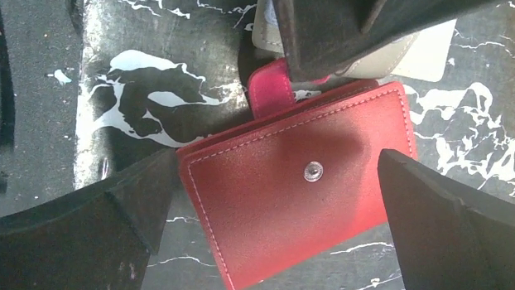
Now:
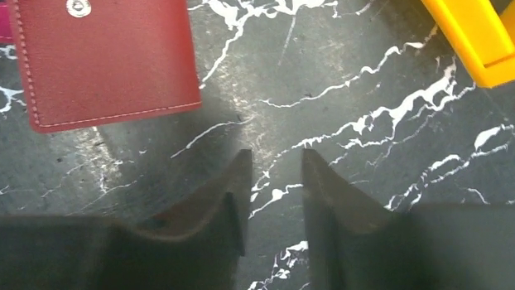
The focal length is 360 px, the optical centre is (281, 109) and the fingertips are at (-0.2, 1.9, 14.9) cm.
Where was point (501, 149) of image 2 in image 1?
out of view
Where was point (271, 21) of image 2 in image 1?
[468, 176]
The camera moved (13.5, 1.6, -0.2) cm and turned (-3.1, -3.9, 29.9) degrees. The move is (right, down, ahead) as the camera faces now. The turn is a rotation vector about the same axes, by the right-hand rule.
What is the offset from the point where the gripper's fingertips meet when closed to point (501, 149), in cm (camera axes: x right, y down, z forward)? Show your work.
Match in image 1: out of view, so can't triangulate
Estimated depth: about 27.5 cm
Right of the camera: about 17.0 cm
Down from the camera: about 3.1 cm
Offset = (right, down, depth) - fingertips = (17.0, 3.1, 27.5) - (-0.2, 1.9, 14.9) = (17.2, 1.2, 12.6) cm
Between the fingers? no
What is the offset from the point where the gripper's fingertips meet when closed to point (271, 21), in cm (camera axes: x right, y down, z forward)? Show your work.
Match in image 1: (468, 176)
Lens distortion: small
Corrected for the turn = (468, 176) rotated by (3.1, 3.9, -29.9) degrees = (503, 47)
Shift in x = 503 - 271 = 232 px
Pixels from centre = 503 - 281 = 222 px
Depth = (focal length * move right - pixels from centre * move ahead) / shift = (360 * 13.5 - 222 * (-0.2)) / 232 = (4860 - (-44.4)) / 232 = 4904.4 / 232 = 21.1 cm
Right of the camera = (x - centre x) * depth / focal length = (271 - 281) * 21.1 / 360 = -0.6 cm
Down from the camera = (y - centre y) * depth / focal length = (21 - 109) * 21.1 / 360 = -5.2 cm
Offset = (right, down, depth) - fingertips = (-0.6, -5.2, 21.1) - (-0.2, 1.9, 14.9) = (-0.4, -7.1, 6.2) cm
Between the fingers? no
